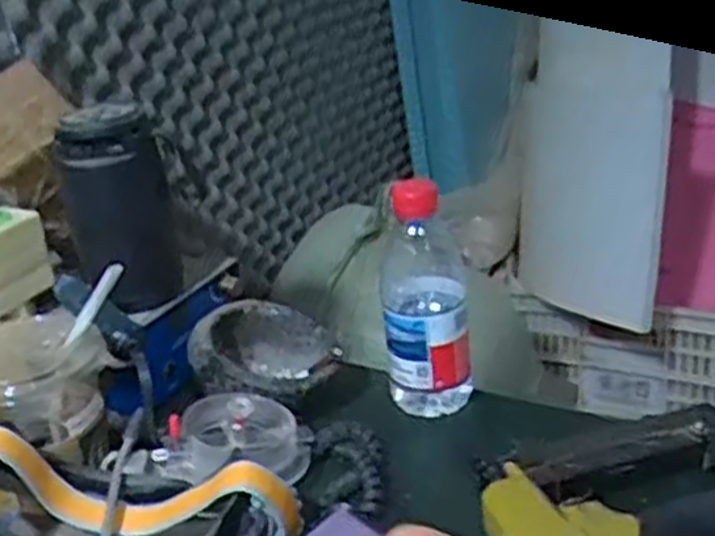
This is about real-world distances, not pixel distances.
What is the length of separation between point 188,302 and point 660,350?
83.4 cm

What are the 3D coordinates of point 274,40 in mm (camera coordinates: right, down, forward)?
(-115, -314, 1226)

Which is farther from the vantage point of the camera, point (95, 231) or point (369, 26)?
point (369, 26)

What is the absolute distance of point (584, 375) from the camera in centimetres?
141.1

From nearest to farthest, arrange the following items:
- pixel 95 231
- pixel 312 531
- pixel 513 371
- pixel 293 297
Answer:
pixel 312 531 < pixel 95 231 < pixel 293 297 < pixel 513 371

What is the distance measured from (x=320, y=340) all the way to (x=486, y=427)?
0.156 m

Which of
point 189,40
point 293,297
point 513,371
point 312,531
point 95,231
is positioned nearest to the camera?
point 312,531

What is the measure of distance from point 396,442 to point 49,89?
38.9cm

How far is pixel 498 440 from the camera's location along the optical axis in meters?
0.648

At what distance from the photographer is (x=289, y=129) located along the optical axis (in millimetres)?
1244

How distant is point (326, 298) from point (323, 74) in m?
0.392

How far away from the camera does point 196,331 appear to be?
701 millimetres

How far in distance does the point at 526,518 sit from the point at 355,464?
14.1 centimetres

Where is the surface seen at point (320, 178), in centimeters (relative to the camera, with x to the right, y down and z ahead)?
(-5.6, -13.5, 133.3)

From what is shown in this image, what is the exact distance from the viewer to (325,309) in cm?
113.2

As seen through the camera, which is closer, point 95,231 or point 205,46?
point 95,231

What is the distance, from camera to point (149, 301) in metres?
0.696

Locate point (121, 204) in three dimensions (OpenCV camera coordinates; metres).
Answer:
(-0.174, -0.047, 0.661)

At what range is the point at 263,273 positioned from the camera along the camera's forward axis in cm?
118.2

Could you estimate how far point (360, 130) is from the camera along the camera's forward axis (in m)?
1.474

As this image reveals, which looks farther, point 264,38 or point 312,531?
point 264,38

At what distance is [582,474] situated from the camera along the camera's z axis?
1.840 feet

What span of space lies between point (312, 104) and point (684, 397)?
711mm
